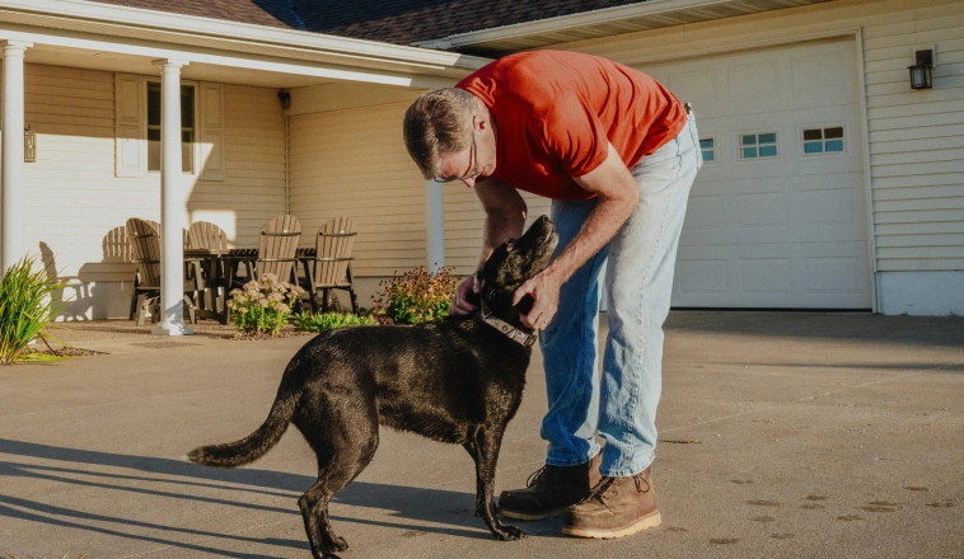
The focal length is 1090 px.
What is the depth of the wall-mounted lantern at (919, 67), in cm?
1047.7
